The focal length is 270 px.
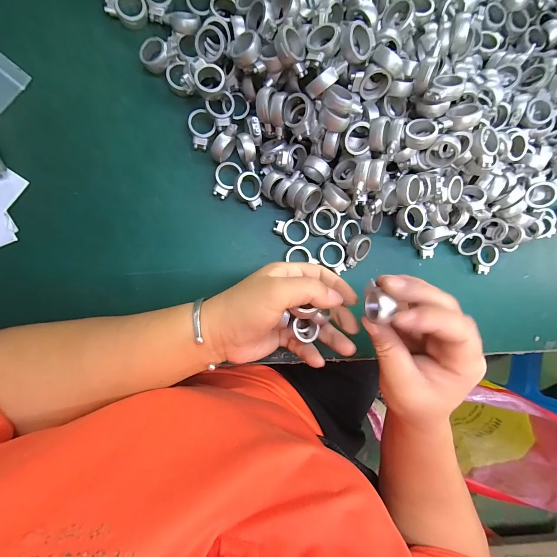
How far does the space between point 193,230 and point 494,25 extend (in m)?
0.377

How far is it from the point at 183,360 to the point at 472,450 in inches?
27.64

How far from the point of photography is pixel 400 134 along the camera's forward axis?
22.6cm

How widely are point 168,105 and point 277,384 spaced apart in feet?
1.100

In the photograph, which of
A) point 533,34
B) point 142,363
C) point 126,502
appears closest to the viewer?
point 126,502

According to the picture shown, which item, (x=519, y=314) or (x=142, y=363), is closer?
(x=142, y=363)

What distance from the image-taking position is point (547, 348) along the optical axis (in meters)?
0.316

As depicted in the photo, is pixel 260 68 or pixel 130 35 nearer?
pixel 260 68

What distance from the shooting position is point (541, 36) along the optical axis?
285mm

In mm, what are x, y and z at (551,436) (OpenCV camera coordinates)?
(519, 302, 513)

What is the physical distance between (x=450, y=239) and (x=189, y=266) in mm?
272

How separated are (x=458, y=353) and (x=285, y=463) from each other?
139 mm

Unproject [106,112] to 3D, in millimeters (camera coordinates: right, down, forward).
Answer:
(-156, -150, 244)

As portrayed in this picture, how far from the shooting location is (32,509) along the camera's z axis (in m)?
0.110

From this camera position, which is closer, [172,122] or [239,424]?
[239,424]

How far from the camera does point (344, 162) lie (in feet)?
0.806

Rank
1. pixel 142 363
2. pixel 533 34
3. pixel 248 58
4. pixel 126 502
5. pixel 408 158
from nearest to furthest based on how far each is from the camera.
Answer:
pixel 126 502, pixel 142 363, pixel 248 58, pixel 408 158, pixel 533 34

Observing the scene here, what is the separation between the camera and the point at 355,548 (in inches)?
6.48

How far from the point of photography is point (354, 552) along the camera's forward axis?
162mm

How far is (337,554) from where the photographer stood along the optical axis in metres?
0.159

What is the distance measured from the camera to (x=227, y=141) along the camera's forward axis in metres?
0.236

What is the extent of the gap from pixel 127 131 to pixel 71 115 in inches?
1.85

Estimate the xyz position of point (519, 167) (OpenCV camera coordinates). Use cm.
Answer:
(23.8, -11.0, 26.6)
